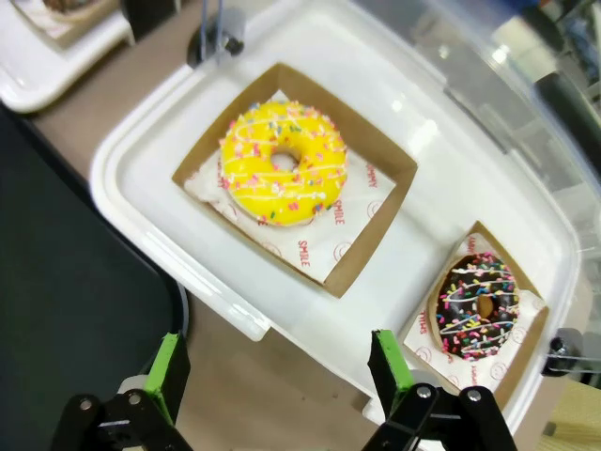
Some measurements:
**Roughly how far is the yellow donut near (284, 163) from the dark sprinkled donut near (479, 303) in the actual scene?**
19.5 cm.

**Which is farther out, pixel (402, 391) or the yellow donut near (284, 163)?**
The yellow donut near (284, 163).

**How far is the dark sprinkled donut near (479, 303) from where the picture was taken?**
25.1 cm.

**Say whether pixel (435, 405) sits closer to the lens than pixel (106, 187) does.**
Yep.

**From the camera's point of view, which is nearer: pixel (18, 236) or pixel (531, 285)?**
Pixel (18, 236).

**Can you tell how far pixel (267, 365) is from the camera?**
24.7 cm.

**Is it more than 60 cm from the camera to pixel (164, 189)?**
Nope.

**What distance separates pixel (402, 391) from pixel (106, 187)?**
22.8 cm.

